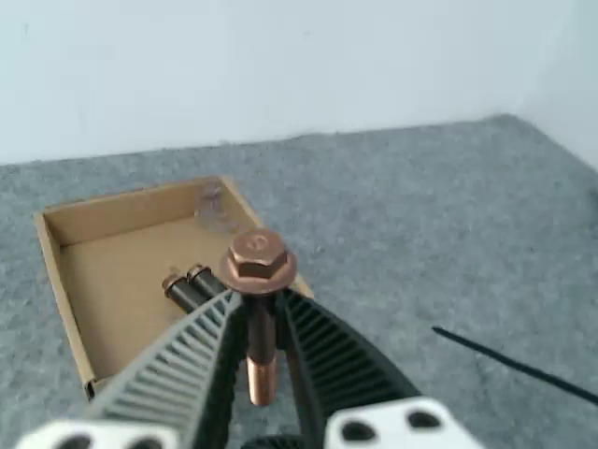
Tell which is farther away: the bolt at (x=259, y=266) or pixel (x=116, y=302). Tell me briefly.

That's pixel (x=116, y=302).

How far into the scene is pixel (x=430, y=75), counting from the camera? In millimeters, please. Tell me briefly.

That's 657 mm.

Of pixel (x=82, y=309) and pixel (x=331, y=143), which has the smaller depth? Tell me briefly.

Pixel (x=82, y=309) sits closer.

